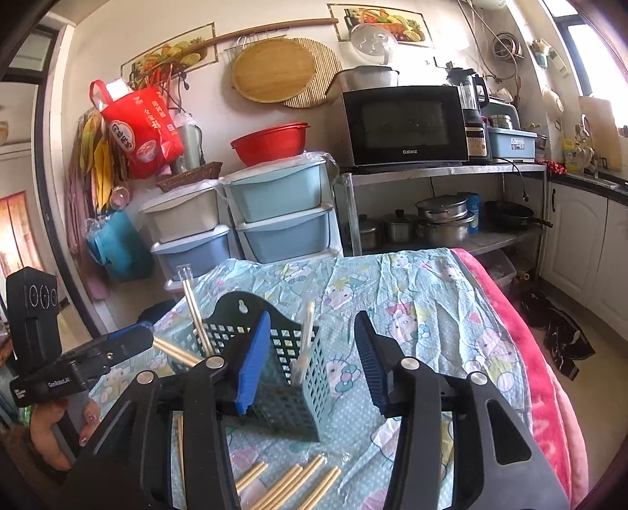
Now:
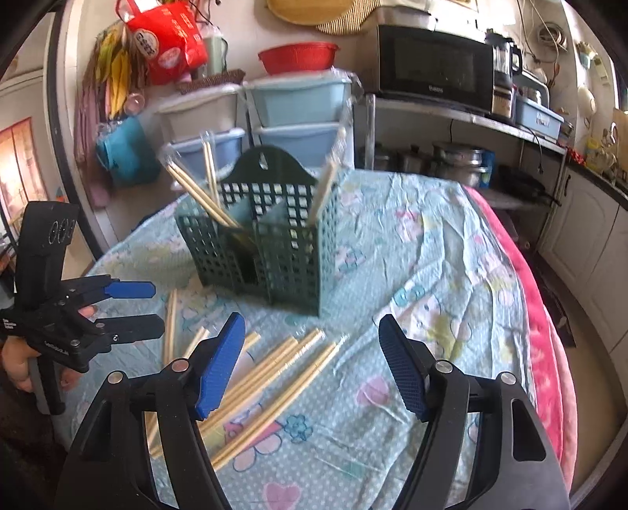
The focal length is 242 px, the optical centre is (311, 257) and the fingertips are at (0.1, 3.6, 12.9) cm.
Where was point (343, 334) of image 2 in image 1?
[345, 456]
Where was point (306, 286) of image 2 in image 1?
[304, 423]
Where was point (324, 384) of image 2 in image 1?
[330, 502]
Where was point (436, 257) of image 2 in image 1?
[432, 355]
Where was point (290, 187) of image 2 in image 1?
[273, 331]
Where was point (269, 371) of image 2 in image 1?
[280, 495]
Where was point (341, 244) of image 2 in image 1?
[335, 360]
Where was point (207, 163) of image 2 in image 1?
[189, 298]
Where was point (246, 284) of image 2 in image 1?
[248, 417]
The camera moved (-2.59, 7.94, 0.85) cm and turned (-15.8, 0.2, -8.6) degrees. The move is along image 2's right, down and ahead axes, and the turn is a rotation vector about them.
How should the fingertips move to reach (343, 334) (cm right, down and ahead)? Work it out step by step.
Match in image 1: (345, 456)
Lens distortion: too large to triangulate
Estimated depth ≈ 23.5 cm
Right of the camera ≈ 3.3 cm
Down from the camera ≈ 7.8 cm
Offset = (right, down, depth) - fingertips = (3.3, 7.8, 23.5) - (0.1, 3.6, 12.9) = (3.2, 4.2, 10.6) cm
Would the fingertips close on that exact spot? no
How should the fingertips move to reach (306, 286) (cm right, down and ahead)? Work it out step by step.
Match in image 1: (304, 423)
Lens distortion: too large to triangulate
Estimated depth ≈ 24.4 cm
Right of the camera = (x - centre x) · depth / focal length = (306 - 311) · 24.4 / 242 = -0.5 cm
Down from the camera = (y - centre y) · depth / focal length = (286 - 257) · 24.4 / 242 = 2.9 cm
Offset = (right, down, depth) - fingertips = (-0.5, 2.9, 24.4) - (0.1, 3.6, 12.9) = (-0.6, -0.7, 11.5) cm
Would the fingertips close on that exact spot? no
